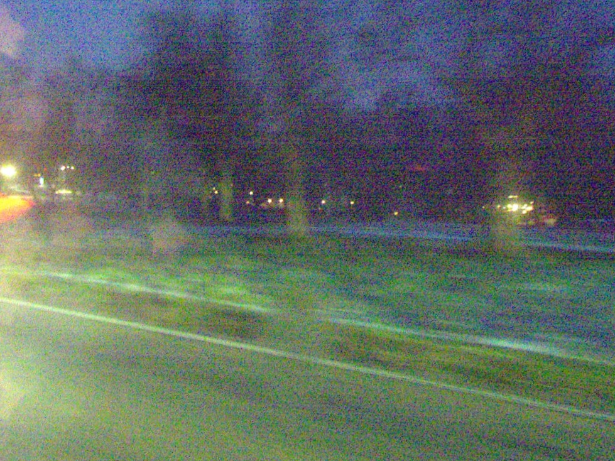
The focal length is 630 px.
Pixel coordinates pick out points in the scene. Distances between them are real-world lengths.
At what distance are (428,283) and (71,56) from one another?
33.6m

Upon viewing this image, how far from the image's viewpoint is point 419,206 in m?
80.7

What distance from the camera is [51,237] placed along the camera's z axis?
16.8m

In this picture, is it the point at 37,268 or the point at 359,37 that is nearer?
the point at 37,268

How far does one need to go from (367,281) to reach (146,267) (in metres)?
3.77

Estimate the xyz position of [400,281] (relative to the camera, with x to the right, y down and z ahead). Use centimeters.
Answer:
(134, 73, 993)

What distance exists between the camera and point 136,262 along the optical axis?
11.4m

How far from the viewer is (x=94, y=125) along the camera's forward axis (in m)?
38.1

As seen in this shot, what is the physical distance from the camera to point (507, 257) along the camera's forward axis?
42.5 ft

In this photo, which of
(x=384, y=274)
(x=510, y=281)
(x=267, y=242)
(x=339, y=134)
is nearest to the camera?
(x=510, y=281)

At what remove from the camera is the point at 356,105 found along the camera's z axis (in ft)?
45.2

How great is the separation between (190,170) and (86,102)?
38.7 ft

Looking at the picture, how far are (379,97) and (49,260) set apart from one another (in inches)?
306

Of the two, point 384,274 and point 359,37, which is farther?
point 359,37

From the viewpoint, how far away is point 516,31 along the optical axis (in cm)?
1246

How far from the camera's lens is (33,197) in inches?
2835

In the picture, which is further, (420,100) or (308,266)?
(420,100)

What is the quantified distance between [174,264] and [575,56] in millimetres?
9323

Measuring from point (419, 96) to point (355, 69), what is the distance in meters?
2.00

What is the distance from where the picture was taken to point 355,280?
33.0ft

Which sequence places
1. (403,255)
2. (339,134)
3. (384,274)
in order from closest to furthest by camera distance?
(384,274), (403,255), (339,134)

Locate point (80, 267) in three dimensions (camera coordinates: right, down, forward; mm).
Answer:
(-3910, 657, 10472)

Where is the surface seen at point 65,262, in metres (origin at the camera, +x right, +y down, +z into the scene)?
(-4.52, 0.62, 11.24)
